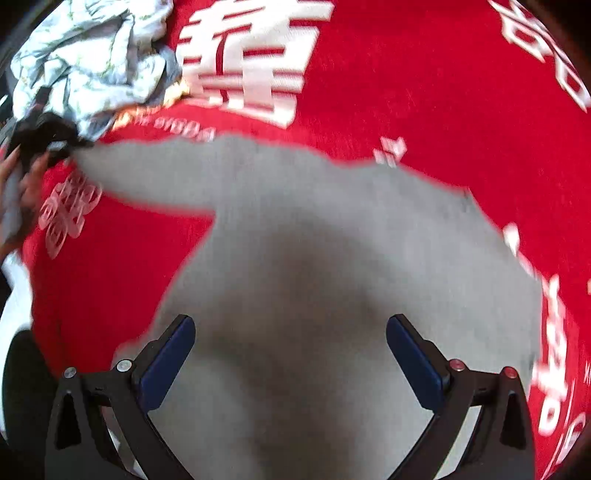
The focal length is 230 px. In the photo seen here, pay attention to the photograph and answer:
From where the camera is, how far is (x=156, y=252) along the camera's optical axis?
200mm

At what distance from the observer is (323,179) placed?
0.866 ft

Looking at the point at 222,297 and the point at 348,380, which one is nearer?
the point at 348,380

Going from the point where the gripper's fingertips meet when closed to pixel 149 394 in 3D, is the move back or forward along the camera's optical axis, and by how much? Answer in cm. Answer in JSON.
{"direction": "back", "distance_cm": 7.1}

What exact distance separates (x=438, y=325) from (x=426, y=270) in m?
0.056

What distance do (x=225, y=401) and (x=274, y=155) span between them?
0.273 m

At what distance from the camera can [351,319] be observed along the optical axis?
0.548 ft

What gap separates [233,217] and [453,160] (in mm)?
309

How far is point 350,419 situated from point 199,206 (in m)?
0.236

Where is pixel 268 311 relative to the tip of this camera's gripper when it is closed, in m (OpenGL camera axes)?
(-0.018, -0.009, -0.040)

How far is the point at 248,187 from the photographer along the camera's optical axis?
239 millimetres

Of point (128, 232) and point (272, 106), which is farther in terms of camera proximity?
point (272, 106)

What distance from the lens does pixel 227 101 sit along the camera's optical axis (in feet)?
1.303

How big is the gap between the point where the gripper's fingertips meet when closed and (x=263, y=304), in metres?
0.048

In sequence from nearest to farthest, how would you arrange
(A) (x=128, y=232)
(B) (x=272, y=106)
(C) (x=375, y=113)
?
(A) (x=128, y=232), (C) (x=375, y=113), (B) (x=272, y=106)

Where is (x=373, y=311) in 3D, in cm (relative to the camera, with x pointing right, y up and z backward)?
(6.7, -4.7, -17.0)

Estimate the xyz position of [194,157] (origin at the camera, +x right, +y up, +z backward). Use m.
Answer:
(-0.121, 0.120, -0.254)

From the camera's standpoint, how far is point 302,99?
1.061 ft

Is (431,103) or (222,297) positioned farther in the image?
(431,103)

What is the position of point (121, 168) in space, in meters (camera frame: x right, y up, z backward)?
(-0.247, 0.123, -0.250)

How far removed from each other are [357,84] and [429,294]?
1.000 ft

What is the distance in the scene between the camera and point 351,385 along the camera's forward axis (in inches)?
5.43

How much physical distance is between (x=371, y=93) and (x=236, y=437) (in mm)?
424

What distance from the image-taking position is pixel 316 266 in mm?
194

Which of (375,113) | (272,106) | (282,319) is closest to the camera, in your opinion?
(282,319)

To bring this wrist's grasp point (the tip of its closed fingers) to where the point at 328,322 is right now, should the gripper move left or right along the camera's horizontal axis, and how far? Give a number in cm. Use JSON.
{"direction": "right", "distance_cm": 2.8}

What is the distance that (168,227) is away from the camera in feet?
0.703
